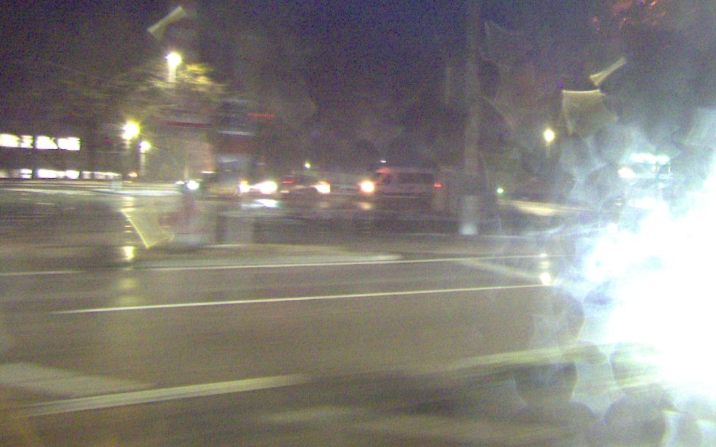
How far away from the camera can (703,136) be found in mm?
40762

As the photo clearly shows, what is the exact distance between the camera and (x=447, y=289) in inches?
360

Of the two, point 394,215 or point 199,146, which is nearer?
point 199,146

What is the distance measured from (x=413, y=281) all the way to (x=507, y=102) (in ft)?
38.1

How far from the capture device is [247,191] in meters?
12.6

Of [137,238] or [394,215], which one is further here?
[394,215]

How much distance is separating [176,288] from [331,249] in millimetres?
2946

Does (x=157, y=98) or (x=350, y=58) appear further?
(x=350, y=58)

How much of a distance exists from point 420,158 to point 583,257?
41.6 metres

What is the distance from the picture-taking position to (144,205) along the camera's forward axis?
12590mm

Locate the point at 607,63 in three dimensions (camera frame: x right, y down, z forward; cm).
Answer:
(195, -120, 482)

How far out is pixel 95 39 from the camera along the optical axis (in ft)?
154

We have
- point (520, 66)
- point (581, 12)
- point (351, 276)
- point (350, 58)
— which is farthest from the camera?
point (350, 58)

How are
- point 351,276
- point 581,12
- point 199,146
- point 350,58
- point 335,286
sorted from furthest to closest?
point 350,58 > point 199,146 > point 351,276 > point 335,286 > point 581,12

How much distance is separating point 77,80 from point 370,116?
2144 centimetres

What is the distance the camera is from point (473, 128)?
19.6 m

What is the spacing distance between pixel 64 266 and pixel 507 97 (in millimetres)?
13308

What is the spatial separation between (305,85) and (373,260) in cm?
4360

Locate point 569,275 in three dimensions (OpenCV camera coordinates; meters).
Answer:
(1.71, 0.40, 5.10)

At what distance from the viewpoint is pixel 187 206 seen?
41.6 feet

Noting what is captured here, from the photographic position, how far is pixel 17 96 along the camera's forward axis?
42755 mm

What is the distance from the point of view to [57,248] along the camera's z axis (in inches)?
514

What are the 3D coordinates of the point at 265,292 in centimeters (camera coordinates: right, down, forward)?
(-115, 84, 853)
